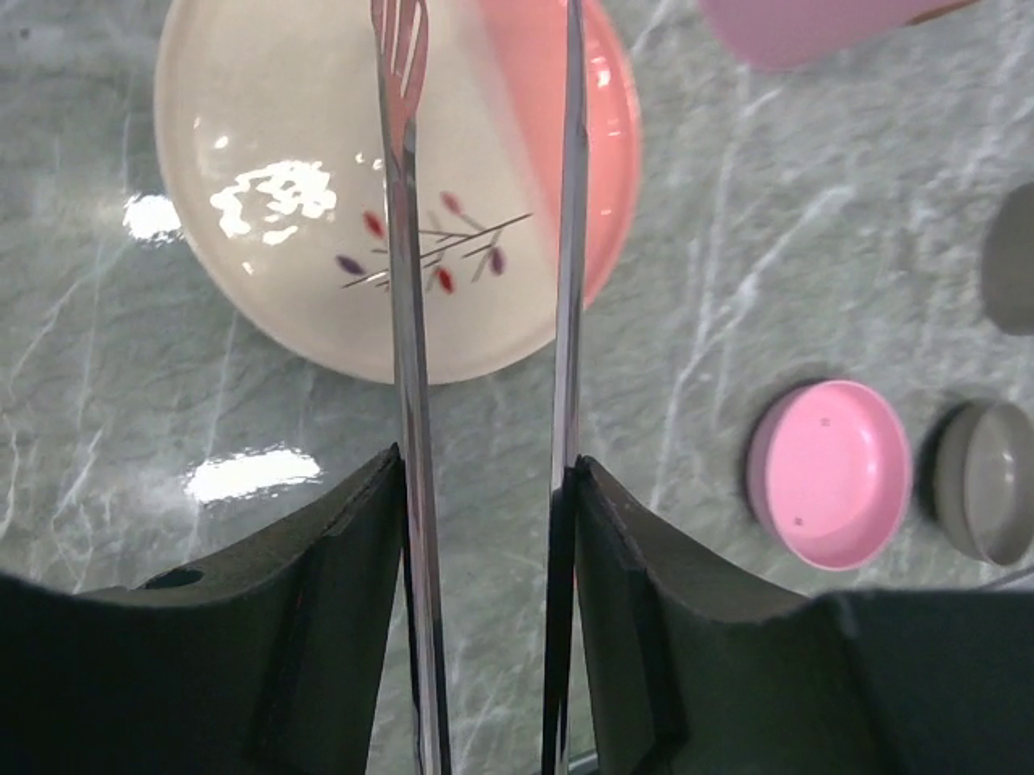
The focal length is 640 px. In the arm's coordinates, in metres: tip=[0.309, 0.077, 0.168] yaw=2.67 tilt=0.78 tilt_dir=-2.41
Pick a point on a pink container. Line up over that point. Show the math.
Pink container: at (831, 459)
Going straight down, the gripper lands at: (395, 380)
Offset right in the image ≈ 0.269 m
Offset up in the image ≈ -0.063 m
Image right, in the arm's axes = (cos(yaw), sin(yaw)) = (cos(2.67), sin(2.67)) = (-0.891, 0.454)
Image up, in the arm's axes = (-sin(yaw), cos(yaw)) = (-0.454, -0.891)
Move = offset right · image right + offset up · image up = 0.269 · (-0.891, 0.454) + (-0.063) · (-0.454, -0.891) = (-0.211, 0.178) m
Goal = tip + move = (0.309, 0.077) + (-0.211, 0.178) = (0.098, 0.255) m
Length of the move = √((-0.211)² + 0.178²) = 0.276 m
Lined up to begin with (within 0.02 m)? 0.276 ≥ 0.02, so no
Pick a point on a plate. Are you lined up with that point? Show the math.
Plate: at (267, 113)
Going straight down, the gripper lands at: (395, 380)
Offset right in the image ≈ -0.050 m
Offset up in the image ≈ 0.111 m
Image right, in the arm's axes = (cos(yaw), sin(yaw)) = (cos(2.67), sin(2.67)) = (-0.891, 0.454)
Image up, in the arm's axes = (-sin(yaw), cos(yaw)) = (-0.454, -0.891)
Move = offset right · image right + offset up · image up = -0.050 · (-0.891, 0.454) + 0.111 · (-0.454, -0.891) = (-0.006, -0.122) m
Goal = tip + move = (0.309, 0.077) + (-0.006, -0.122) = (0.303, -0.045) m
Length of the move = √((-0.006)² + (-0.122)²) = 0.122 m
Lined up (within 0.02 m)? 0.122 ≥ 0.02, so no
